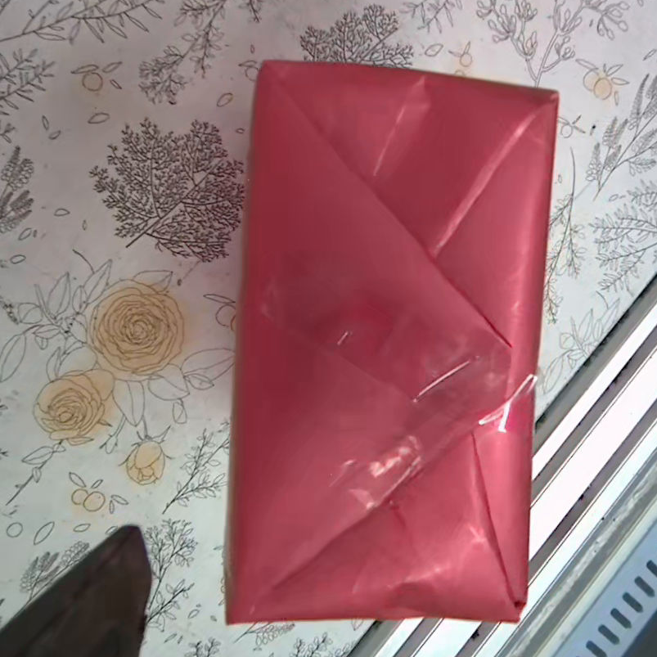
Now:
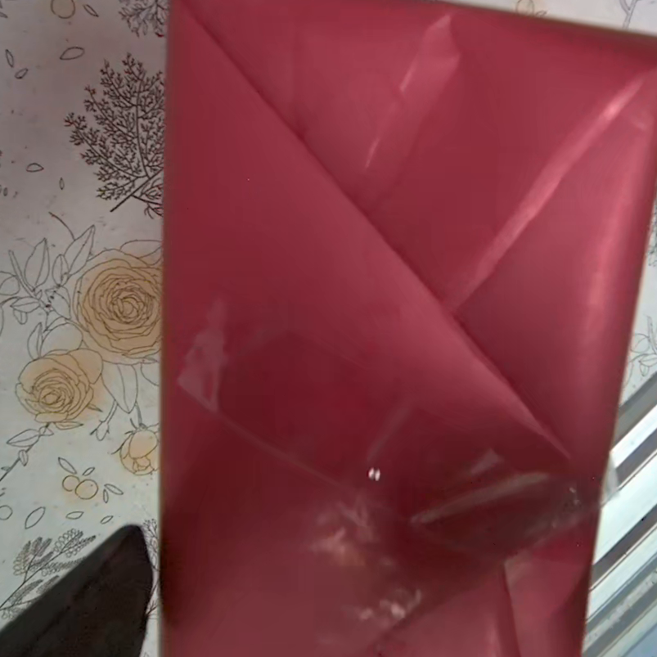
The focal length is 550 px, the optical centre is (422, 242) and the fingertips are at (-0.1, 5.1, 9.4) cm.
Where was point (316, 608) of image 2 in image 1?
[350, 469]
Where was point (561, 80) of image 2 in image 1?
[490, 115]
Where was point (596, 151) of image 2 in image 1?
[512, 156]
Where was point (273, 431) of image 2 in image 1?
[322, 337]
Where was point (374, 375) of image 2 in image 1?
[386, 296]
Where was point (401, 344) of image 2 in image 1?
[402, 275]
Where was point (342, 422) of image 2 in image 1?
[364, 331]
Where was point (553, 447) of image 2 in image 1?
[500, 342]
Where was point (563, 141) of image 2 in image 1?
[492, 150]
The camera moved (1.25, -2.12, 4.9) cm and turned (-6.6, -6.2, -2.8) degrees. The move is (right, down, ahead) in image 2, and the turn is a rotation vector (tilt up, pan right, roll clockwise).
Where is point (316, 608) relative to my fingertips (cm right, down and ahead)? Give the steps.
Match in image 1: (350, 469)
Lens distortion: small
Corrected for the turn = (350, 469) rotated by (6.6, 6.2, 2.8) degrees = (403, 394)
Parallax in y = 394 − 608 = -214 px
Pixels from centre = 394 − 242 = 152 px
Depth = (focal length × move down − pixels from centre × move ahead) / parallax = (550 × (-2.12) − 152 × 4.9) / (-214) = (-1166 − 744.8) / (-214) = -1910.8 / (-214) = 8.9 cm
Right of the camera ≈ -1.7 cm
Down from the camera ≈ 5.6 cm
From the fingertips = (right, down, depth) − fingertips = (-1.7, 5.6, 8.9) − (-0.1, 5.1, 9.4) = (-1.6, 0.5, -0.5) cm
Would the fingertips close on that exact spot? yes
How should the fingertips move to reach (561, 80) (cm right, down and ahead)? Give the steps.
Match in image 1: (490, 115)
Lens distortion: small, but non-square pixels can throw off triangulation
Depth ≈ 7.8 cm
Right of the camera = (x − centre x) × depth / focal length = (561 − 422) × 7.8 / 550 = 2.0 cm
Down from the camera = (y − centre y) × depth / focal length = (80 − 242) × 7.8 / 550 = -2.3 cm
From the fingertips = (right, down, depth) − fingertips = (2.0, -2.3, 7.8) − (-0.1, 5.1, 9.4) = (2.1, -7.4, -1.6) cm
Would the fingertips close on that exact spot? no
